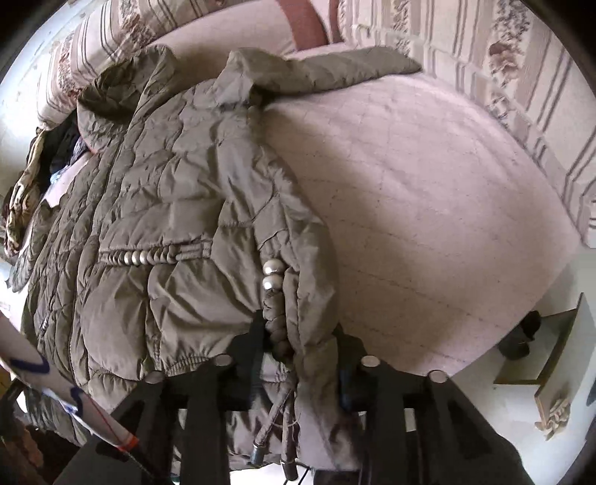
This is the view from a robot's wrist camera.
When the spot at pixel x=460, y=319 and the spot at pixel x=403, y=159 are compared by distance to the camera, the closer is the spot at pixel x=460, y=319.
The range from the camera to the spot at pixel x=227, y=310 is 121 millimetres.
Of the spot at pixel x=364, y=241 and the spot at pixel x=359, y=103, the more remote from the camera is the spot at pixel x=359, y=103.
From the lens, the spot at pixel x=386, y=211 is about 171 millimetres away.
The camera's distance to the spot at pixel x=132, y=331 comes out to 121 millimetres.
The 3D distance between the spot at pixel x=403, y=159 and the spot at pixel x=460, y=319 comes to 155 millimetres.
